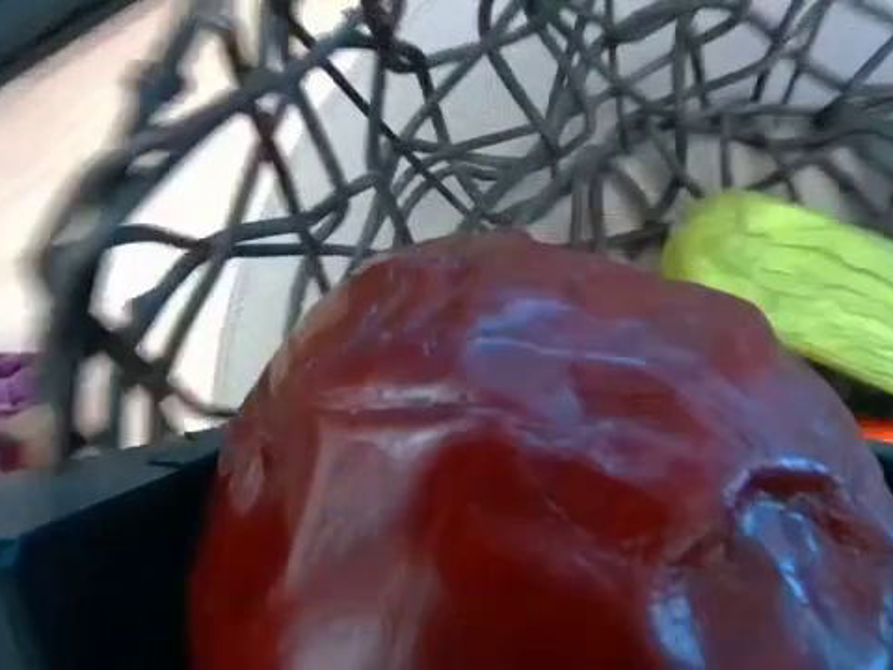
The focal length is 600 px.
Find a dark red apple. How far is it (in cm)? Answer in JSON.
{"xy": [560, 464], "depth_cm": 5.5}
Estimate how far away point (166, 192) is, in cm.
20.0
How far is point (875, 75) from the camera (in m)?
0.192
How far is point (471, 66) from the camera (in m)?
0.191
